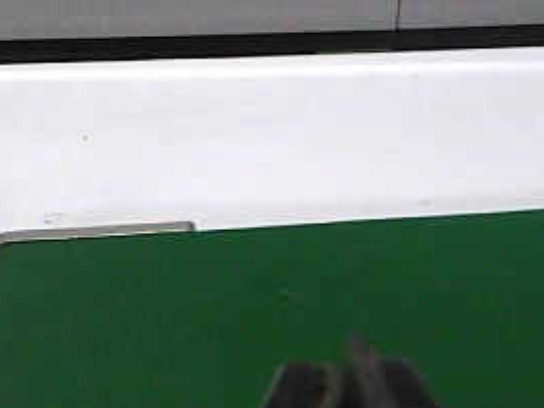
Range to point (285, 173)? about 50.2 cm
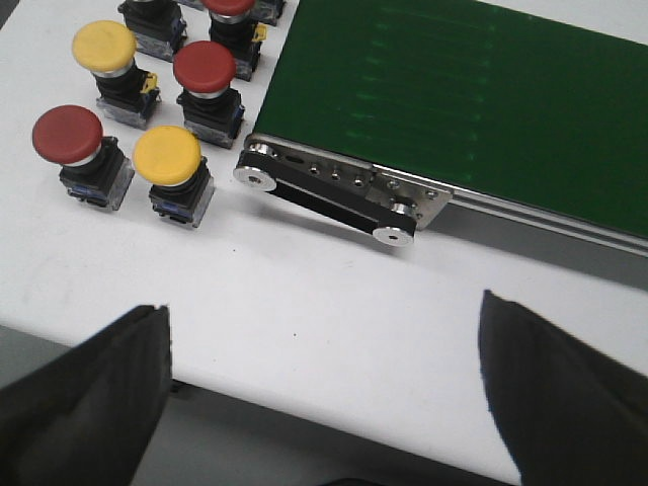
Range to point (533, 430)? about 9.1 cm
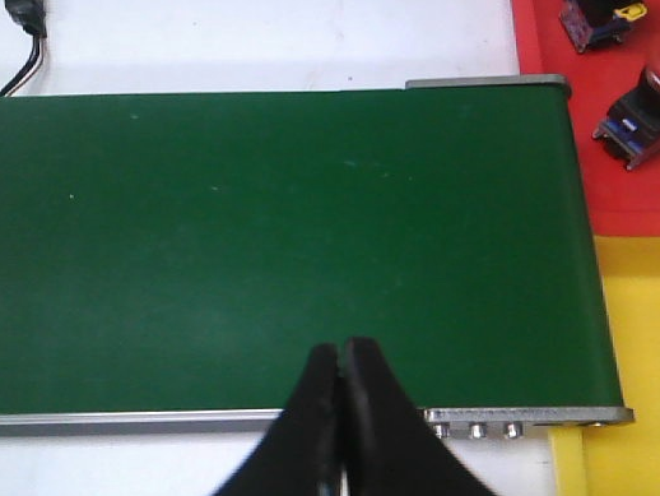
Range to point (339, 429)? about 8.8 cm
